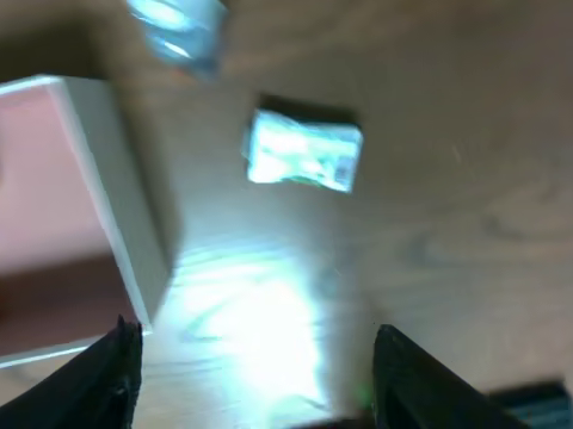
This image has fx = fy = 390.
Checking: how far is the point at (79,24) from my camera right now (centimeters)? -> Around 29.8 cm
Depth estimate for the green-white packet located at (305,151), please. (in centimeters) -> Around 31.0 cm
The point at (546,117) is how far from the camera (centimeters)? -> Around 35.0 cm
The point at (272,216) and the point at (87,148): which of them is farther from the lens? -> The point at (272,216)
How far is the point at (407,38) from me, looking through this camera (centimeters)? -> Around 32.3 cm
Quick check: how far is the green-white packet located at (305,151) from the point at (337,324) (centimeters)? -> Around 18.5 cm
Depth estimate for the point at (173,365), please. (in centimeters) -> Around 39.4 cm
